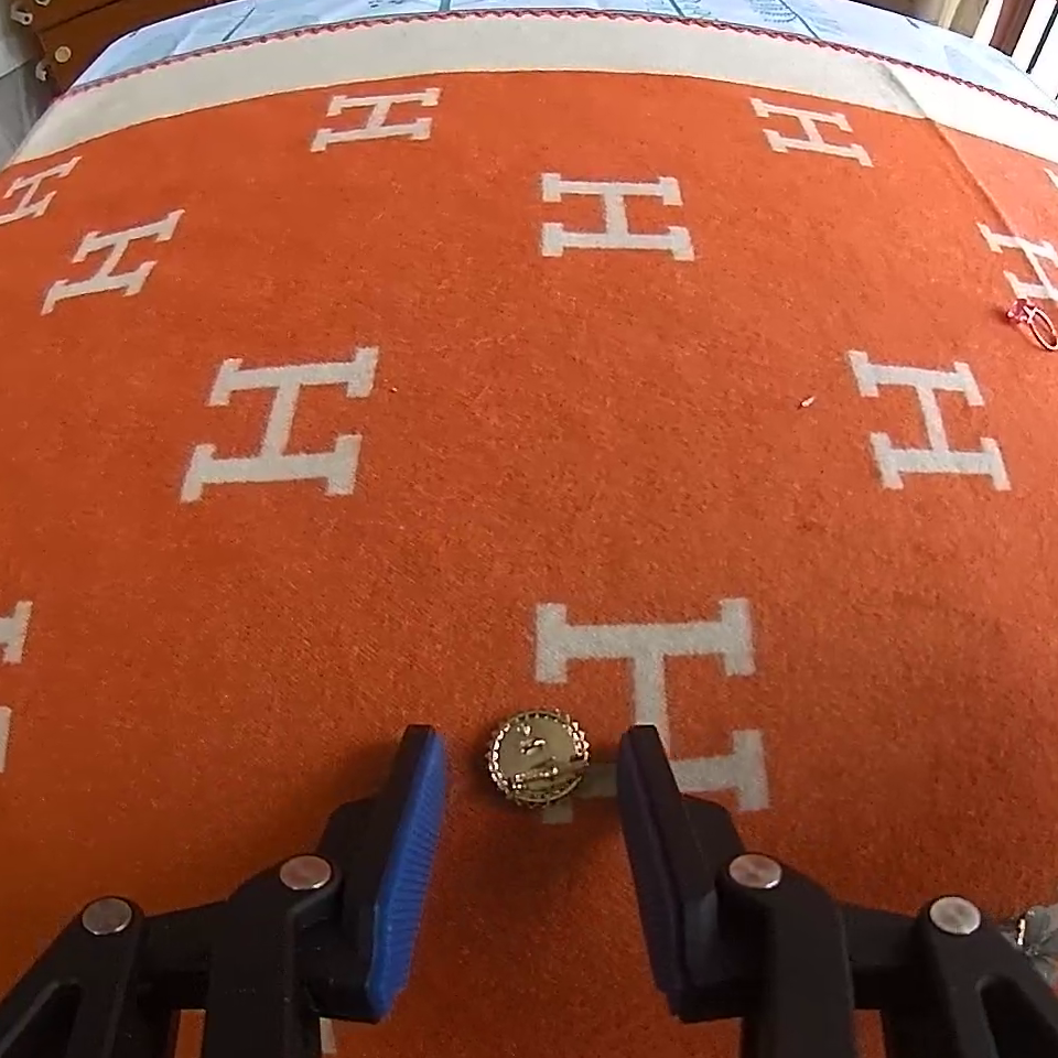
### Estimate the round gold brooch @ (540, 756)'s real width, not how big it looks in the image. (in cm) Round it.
2 centimetres

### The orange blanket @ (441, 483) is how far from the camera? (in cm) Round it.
15 centimetres

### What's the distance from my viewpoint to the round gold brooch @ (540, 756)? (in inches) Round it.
5 inches

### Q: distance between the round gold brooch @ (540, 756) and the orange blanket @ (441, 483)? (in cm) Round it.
6 centimetres

